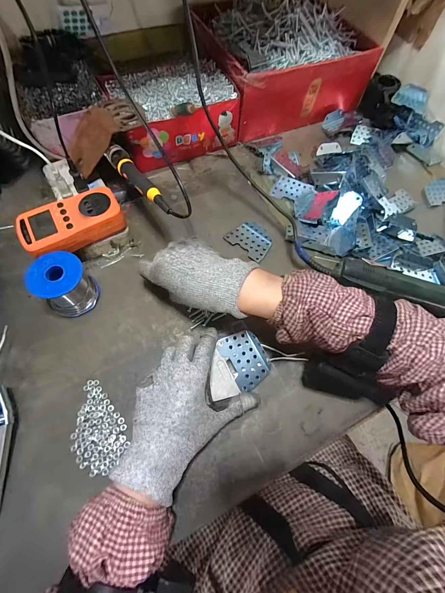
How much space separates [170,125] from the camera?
1.407 ft

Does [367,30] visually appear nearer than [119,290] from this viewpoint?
No

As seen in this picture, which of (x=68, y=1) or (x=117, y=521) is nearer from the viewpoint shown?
(x=117, y=521)

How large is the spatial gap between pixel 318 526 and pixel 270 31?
798 millimetres

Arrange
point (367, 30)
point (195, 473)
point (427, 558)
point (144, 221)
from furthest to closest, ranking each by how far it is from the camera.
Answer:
point (367, 30)
point (144, 221)
point (195, 473)
point (427, 558)

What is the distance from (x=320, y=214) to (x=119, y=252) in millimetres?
315

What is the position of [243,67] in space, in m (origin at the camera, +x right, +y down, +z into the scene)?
(0.036, -0.385, 0.449)

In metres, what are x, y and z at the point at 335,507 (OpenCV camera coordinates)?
(0.164, 0.305, 0.386)

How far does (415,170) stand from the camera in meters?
0.523

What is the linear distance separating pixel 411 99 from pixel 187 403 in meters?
0.671

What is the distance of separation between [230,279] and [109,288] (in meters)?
0.202

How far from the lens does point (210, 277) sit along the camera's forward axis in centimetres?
28.3

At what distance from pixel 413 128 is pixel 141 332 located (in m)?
0.641

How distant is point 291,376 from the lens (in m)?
0.345

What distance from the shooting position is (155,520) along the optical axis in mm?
235

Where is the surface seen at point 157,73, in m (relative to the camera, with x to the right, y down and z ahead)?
(-0.114, -0.389, 0.468)

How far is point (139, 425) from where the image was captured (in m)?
0.271

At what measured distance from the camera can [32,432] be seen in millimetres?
299

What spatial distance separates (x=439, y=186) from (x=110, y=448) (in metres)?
0.679

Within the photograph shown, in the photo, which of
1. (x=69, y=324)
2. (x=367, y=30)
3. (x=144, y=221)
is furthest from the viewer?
(x=367, y=30)

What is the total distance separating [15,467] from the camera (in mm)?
287

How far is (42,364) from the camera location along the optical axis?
0.336m
